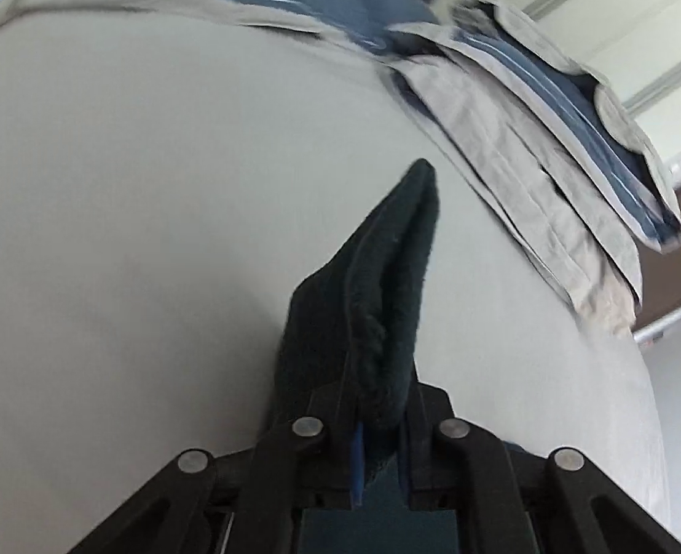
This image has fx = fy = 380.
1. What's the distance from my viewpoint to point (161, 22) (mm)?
Looks like 263mm.
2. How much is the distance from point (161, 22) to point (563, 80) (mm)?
roughly 732mm
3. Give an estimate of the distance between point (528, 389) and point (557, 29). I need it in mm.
Roughly 2156mm in a straight line.
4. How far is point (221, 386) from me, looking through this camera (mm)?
180mm.
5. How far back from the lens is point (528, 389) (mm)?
About 391mm.
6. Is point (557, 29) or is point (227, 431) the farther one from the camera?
That would be point (557, 29).
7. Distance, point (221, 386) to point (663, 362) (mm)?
Roughly 2970mm in a straight line.
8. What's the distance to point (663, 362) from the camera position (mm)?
1904mm or so.
